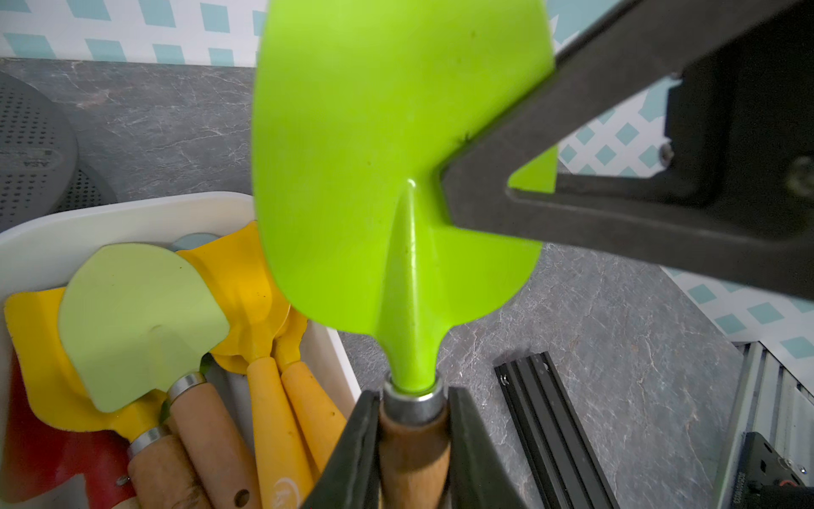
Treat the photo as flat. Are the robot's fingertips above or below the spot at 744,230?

below

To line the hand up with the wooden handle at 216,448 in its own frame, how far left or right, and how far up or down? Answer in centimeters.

left by 10.7 centimeters and down by 7.4 centimeters

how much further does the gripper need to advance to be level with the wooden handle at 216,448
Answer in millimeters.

30 millimeters

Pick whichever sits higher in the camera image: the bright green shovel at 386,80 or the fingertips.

the bright green shovel at 386,80

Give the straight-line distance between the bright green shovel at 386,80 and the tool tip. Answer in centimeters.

9.0 centimeters

